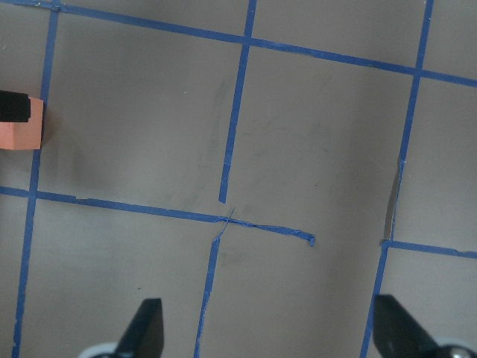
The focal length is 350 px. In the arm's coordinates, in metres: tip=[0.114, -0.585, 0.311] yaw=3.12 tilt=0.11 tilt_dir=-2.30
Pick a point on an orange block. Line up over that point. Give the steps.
Orange block: at (19, 136)
Spot straight below the gripper: (233, 216)
Error right in the picture: about -0.252 m
Error up in the picture: about 0.108 m
Picture right, in the arm's axes = (cos(yaw), sin(yaw)) = (cos(3.12), sin(3.12)) = (-1.000, 0.022)
Picture up, in the arm's axes = (-sin(yaw), cos(yaw)) = (-0.022, -1.000)
Move = error right * picture right + error up * picture up = -0.252 * (-1.000, 0.022) + 0.108 * (-0.022, -1.000) = (0.250, -0.114) m
Target = tip + move = (0.114, -0.585) + (0.250, -0.114) = (0.364, -0.699) m
Length of the move = sqrt(0.250^2 + (-0.114)^2) = 0.275 m
Lined up before the move (within 0.02 m)? 0.275 >= 0.02, so no
